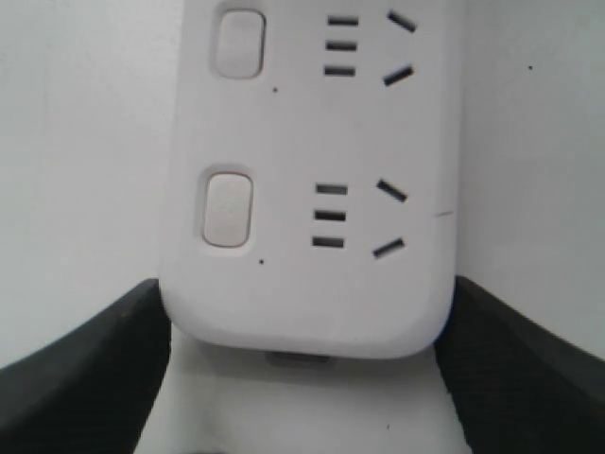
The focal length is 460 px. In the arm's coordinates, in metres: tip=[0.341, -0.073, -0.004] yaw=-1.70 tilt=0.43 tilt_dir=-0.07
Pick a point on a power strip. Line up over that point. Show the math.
Power strip: at (302, 285)
Going straight down, the gripper lands at: (307, 330)
Error right in the picture ≈ -0.001 m
Error up in the picture ≈ 0.013 m
Picture right, in the arm's axes = (cos(yaw), sin(yaw)) = (cos(-1.70), sin(-1.70)) = (-0.129, -0.992)
Picture up, in the arm's axes = (-sin(yaw), cos(yaw)) = (0.992, -0.129)
Move = error right × picture right + error up × picture up = -0.001 × (-0.129, -0.992) + 0.013 × (0.992, -0.129) = (0.013, -0.001) m
Target = tip + move = (0.341, -0.073) + (0.013, -0.001) = (0.354, -0.074) m
Length of the move = √(0.013² + (-0.001)²) = 0.013 m
Already lined up (within 0.02 m)? 0.013 < 0.02, so yes
